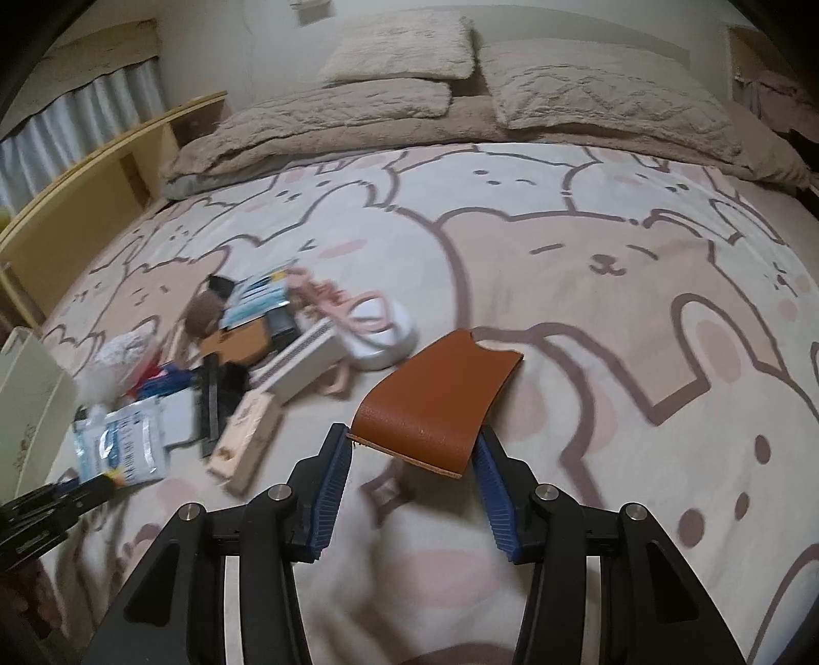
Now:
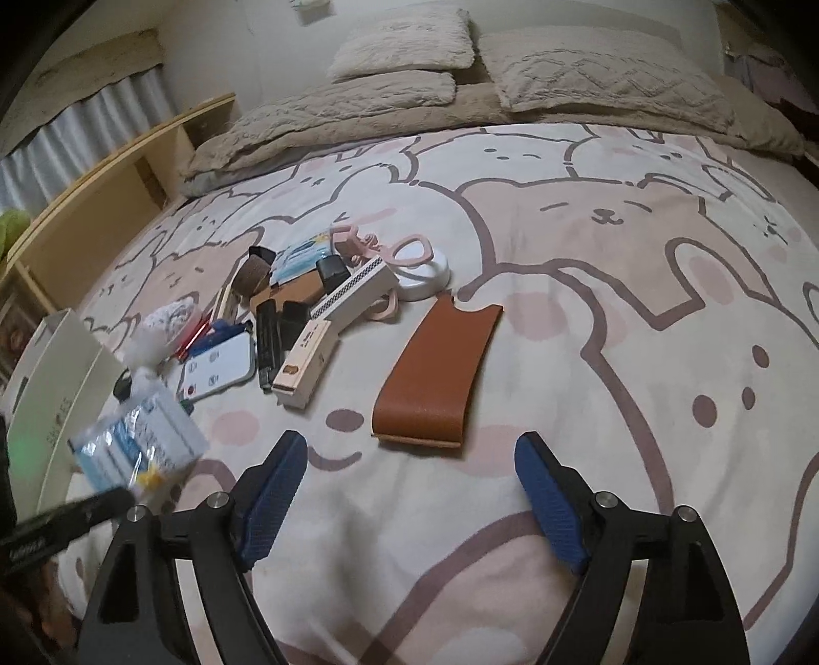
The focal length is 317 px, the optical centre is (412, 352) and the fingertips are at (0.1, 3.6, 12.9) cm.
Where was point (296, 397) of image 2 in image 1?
[233, 483]
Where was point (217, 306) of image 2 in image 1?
[169, 345]
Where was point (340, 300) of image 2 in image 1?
[284, 369]
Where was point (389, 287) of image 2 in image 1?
[339, 357]
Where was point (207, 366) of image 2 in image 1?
[154, 418]
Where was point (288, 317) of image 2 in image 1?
[225, 387]
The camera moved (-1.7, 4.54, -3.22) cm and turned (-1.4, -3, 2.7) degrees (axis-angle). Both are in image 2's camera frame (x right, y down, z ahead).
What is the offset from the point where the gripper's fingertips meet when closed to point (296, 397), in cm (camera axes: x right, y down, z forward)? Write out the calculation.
Match in image 1: (233, 483)
Lens distortion: too large to triangulate
Depth by eye ≈ 17.8 cm
Right of the camera ≈ -6.9 cm
Down from the camera ≈ 2.7 cm
From the fingertips = (right, down, depth) − fingertips = (-6.9, 2.7, 17.8) − (0.1, 3.6, 12.9) = (-7.0, -0.9, 4.9) cm
Between the fingers? no
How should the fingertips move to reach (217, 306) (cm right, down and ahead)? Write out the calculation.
Match in image 1: (169, 345)
Lens distortion: too large to triangulate
Depth by eye ≈ 27.6 cm
Right of the camera ≈ -19.8 cm
Down from the camera ≈ -4.7 cm
From the fingertips = (right, down, depth) − fingertips = (-19.8, -4.7, 27.6) − (0.1, 3.6, 12.9) = (-19.9, -8.3, 14.7) cm
Between the fingers? no
